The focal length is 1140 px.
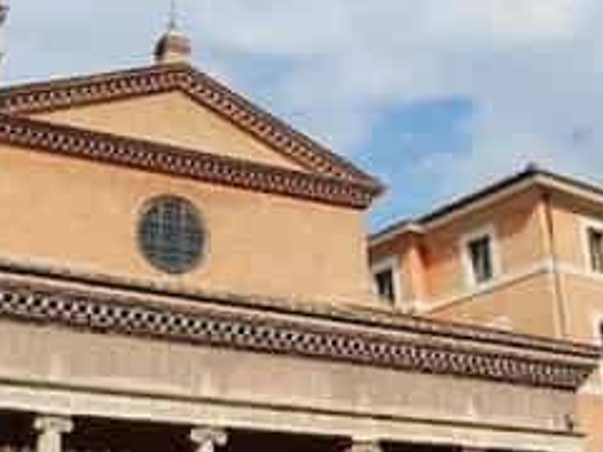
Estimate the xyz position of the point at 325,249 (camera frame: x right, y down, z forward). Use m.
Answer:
(0.39, 0.40, 19.19)

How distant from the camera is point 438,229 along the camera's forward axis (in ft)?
86.1

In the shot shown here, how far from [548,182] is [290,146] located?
665cm

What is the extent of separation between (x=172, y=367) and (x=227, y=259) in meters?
4.84

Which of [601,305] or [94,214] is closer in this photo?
[94,214]

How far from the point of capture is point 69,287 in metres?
12.7

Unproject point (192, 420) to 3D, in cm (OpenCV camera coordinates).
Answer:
(-128, 226, 1329)

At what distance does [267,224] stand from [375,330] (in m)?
4.23

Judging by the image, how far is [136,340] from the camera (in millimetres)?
13226

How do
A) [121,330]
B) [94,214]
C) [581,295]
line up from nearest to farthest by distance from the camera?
[121,330] → [94,214] → [581,295]

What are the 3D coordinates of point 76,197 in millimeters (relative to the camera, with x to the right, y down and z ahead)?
(-3407, -437, 17262)

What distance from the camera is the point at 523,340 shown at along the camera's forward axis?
16543 mm

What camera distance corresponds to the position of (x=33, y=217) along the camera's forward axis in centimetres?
1678

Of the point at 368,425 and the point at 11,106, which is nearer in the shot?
the point at 368,425

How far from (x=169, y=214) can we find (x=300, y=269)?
2.39m

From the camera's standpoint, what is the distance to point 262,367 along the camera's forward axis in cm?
1407

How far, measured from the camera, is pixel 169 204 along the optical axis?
1799 cm

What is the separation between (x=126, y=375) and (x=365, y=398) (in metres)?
3.40

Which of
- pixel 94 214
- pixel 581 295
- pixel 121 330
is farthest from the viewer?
pixel 581 295

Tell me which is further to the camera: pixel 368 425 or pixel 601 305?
pixel 601 305

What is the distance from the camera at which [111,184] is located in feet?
57.7

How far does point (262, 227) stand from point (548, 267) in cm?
749

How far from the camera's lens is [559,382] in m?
17.0
